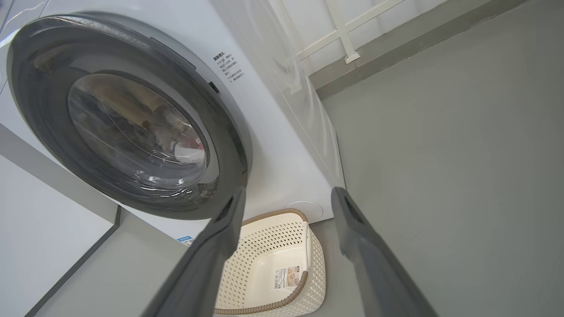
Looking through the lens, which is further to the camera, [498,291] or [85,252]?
[85,252]

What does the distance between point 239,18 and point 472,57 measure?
83.3 centimetres

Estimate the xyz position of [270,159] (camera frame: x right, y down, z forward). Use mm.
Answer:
(-22, 5, 463)

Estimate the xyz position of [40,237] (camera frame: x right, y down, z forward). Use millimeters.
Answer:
(-1609, 536, 1368)

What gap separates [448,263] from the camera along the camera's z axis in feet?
1.283

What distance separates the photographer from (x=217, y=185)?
467 millimetres

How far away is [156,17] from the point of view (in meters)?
0.304

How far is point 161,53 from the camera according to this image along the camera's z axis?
298 mm

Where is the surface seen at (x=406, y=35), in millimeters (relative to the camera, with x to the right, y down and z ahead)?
(577, -561, 975)

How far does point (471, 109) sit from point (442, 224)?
371 millimetres

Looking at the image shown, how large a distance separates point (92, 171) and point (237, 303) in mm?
489

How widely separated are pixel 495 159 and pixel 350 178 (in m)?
0.339

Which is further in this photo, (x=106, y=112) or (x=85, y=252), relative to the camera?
(x=85, y=252)

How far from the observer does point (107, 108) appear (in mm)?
464

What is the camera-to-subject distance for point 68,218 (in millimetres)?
1410

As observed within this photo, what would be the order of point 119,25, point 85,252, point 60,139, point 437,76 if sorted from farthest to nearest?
point 85,252, point 437,76, point 60,139, point 119,25

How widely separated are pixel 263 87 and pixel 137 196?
0.439 metres

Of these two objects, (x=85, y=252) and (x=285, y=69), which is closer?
(x=285, y=69)

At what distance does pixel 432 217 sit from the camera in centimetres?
46.3

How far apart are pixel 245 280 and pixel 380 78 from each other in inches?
37.76

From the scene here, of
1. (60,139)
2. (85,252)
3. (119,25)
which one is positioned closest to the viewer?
(119,25)

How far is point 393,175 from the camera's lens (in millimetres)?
593

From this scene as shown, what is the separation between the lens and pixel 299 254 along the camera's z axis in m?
0.581
